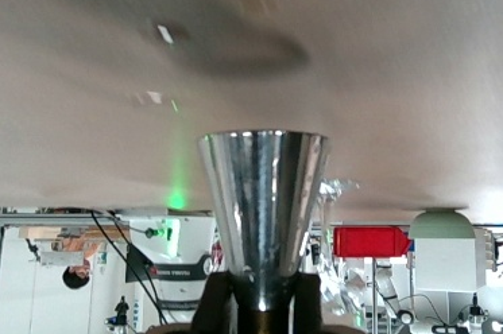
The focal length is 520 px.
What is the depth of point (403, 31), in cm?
13.4
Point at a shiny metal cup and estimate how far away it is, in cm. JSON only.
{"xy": [262, 173], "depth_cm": 13.4}
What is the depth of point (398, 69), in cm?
16.4
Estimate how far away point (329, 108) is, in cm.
21.4
